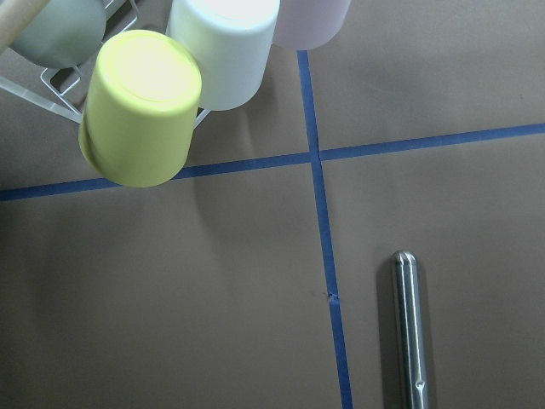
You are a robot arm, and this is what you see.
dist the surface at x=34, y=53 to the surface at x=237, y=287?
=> The distance is about 0.243m.
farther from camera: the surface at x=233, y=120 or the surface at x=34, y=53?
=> That's the surface at x=233, y=120.
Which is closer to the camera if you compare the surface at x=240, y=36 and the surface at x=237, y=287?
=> I'd say the surface at x=240, y=36.
